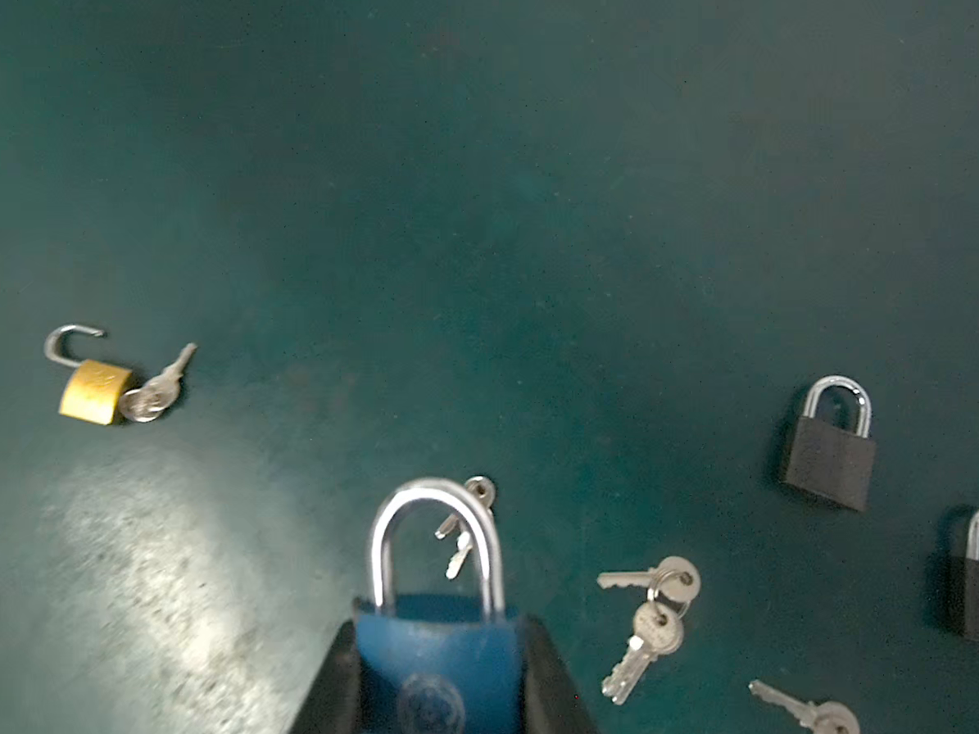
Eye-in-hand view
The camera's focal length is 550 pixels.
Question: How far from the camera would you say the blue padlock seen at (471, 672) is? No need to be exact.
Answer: 0.07 m

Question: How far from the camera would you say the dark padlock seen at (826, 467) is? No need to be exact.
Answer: 0.23 m

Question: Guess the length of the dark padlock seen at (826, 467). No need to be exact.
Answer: 0.05 m

